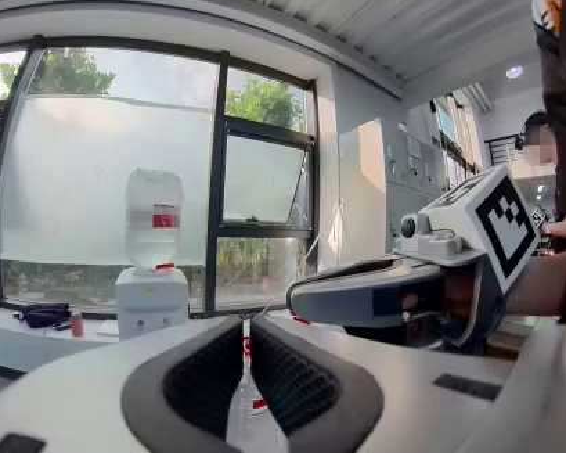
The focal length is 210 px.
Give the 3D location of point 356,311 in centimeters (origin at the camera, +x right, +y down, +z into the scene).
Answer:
(4.8, 5.4, 13.2)

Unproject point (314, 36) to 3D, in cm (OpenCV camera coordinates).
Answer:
(35.2, -165.4, 146.5)

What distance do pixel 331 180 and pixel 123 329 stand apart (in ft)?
5.66

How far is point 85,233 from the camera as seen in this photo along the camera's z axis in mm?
1039

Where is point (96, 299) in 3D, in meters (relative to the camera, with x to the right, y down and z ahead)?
(-1.297, 0.558, 1.099)

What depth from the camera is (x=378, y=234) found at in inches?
53.89

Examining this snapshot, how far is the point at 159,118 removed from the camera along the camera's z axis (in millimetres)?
1266

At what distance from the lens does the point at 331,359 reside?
0.225ft

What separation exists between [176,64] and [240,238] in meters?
1.57

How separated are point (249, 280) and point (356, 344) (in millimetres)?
1755

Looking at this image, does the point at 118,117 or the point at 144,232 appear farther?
the point at 118,117

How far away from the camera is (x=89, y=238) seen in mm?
1056

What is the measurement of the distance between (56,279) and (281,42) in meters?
2.57

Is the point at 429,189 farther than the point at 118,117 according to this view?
Yes

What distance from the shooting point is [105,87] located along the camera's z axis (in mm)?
1033

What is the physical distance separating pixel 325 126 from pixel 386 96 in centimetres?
110.2

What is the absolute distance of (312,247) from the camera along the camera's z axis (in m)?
1.92

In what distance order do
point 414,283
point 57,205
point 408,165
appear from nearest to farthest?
point 414,283 < point 57,205 < point 408,165

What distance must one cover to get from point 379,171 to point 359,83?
47.92 inches

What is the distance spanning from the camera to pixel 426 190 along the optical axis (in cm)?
162.5

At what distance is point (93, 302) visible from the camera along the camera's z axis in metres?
1.09

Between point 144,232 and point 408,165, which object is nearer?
point 144,232

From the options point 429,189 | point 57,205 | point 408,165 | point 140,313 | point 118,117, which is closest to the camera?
point 140,313
